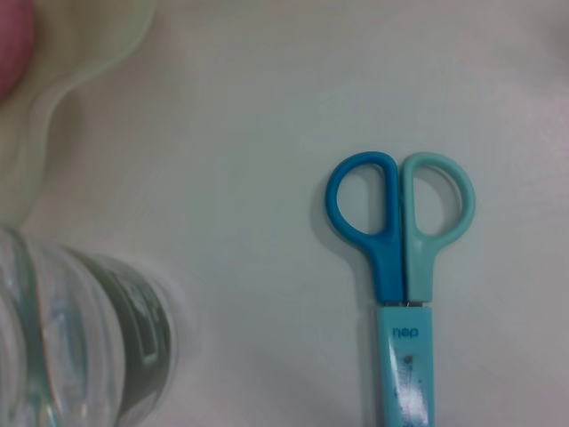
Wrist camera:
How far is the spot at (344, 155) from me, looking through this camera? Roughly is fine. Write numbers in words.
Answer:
twenty centimetres
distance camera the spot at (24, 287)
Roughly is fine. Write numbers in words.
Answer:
ten centimetres
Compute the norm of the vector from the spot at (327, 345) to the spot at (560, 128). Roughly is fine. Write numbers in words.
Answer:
twelve centimetres
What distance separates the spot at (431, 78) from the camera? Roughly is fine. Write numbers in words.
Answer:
twenty-one centimetres
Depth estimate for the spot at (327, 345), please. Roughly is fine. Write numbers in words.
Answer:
nineteen centimetres
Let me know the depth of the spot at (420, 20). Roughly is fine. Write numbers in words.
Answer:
twenty-one centimetres
